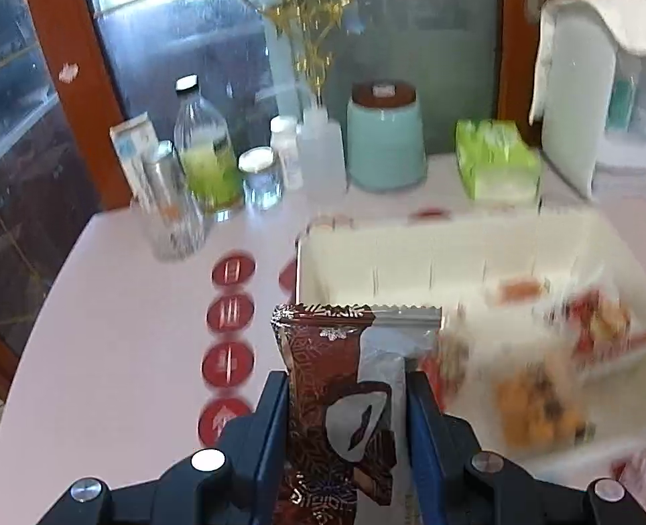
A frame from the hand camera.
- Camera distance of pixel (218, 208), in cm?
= 56.5
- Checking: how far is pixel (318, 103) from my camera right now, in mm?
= 595
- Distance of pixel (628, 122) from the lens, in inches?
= 17.4
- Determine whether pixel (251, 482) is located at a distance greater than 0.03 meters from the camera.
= Yes.
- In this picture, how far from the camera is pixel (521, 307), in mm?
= 395
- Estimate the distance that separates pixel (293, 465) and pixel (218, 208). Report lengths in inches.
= 19.6
